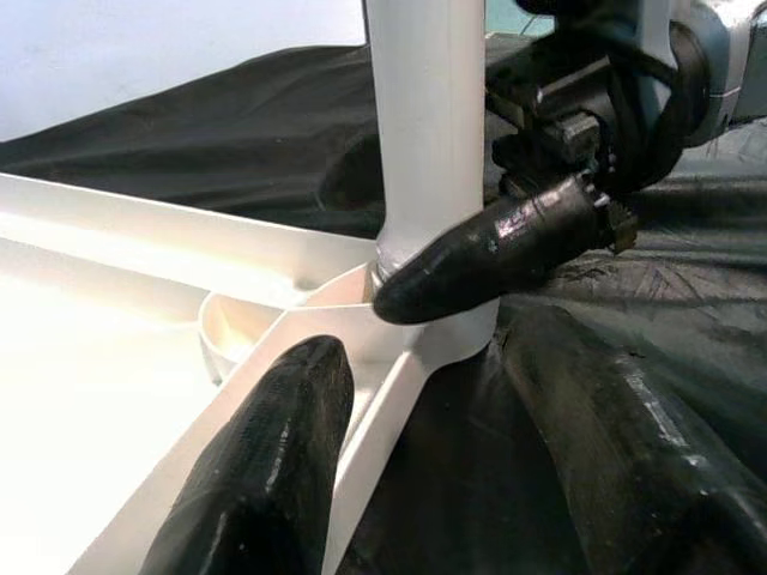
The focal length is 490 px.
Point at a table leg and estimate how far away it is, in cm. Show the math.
Pixel: (424, 133)
Opposite edges: (380, 137), (483, 137)
Span in pixels = 483 - 380 = 103 px
Real span ≈ 3.4 cm
Distance = focal length · real span / span in pixels = 490 · 3.4 / 103 = 16.2 cm
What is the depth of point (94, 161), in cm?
38.8
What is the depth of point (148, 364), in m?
0.201
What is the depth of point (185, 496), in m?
0.060
